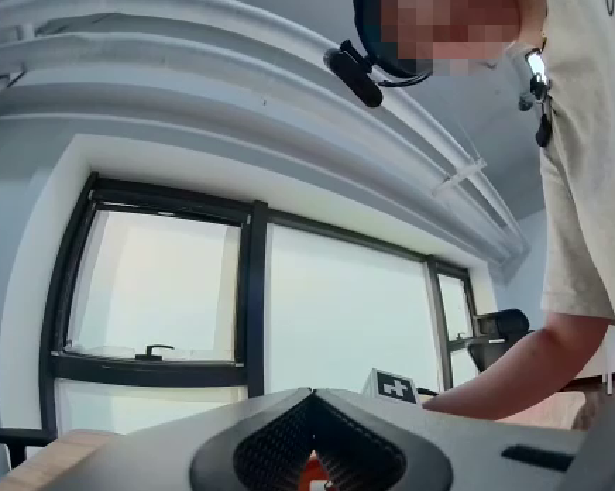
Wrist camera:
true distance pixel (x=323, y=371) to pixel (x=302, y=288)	0.50 m
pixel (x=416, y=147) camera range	1.19 m
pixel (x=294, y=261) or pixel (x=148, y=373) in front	pixel (x=148, y=373)
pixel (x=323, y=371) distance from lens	1.05 m
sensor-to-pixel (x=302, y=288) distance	1.24 m
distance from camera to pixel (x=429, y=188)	1.43 m
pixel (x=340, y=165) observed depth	1.32 m
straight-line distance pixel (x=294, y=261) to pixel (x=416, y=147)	1.03 m
